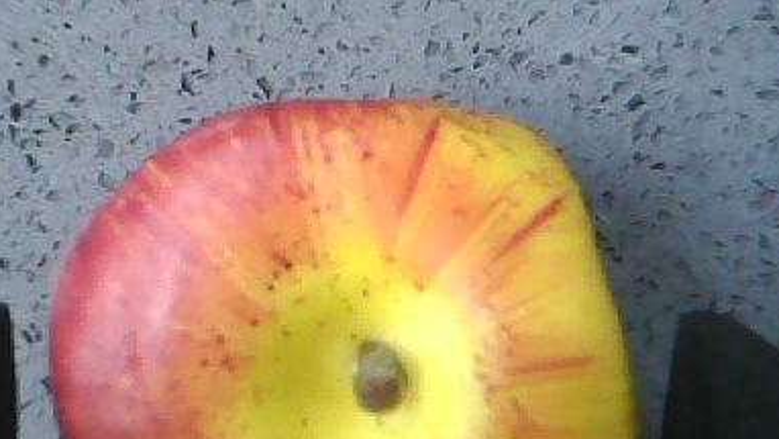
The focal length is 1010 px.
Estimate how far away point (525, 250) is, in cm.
10.2
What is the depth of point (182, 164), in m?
0.108
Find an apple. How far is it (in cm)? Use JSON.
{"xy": [343, 409], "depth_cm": 10.2}
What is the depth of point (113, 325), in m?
0.103
